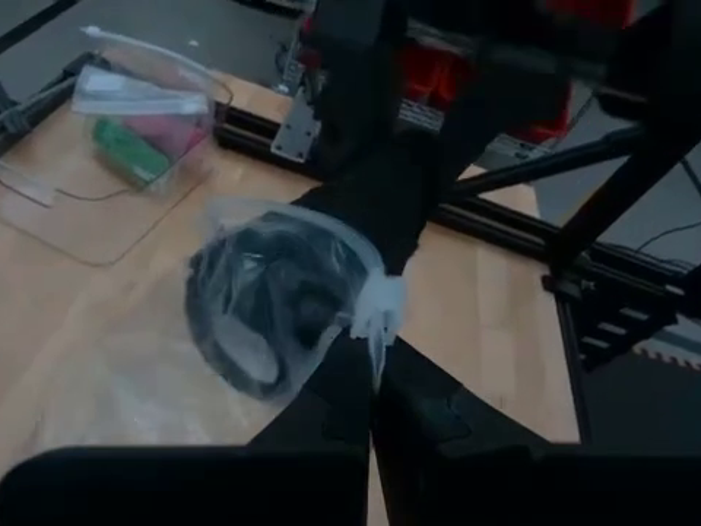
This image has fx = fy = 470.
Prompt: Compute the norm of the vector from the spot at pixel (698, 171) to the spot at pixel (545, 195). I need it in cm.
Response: Around 181.9 cm, point to point.

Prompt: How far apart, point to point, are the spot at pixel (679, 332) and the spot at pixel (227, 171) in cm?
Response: I'd say 218.9 cm.

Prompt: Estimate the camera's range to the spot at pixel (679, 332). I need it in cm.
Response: The depth is 208.6 cm.

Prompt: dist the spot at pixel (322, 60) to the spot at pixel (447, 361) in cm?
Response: About 44.4 cm, straight-line.

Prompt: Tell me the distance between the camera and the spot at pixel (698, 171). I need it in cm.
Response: 323.7 cm.

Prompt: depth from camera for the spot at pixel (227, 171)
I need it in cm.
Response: Somewhere near 62.6 cm.

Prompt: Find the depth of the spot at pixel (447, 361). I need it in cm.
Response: About 54.3 cm from the camera.

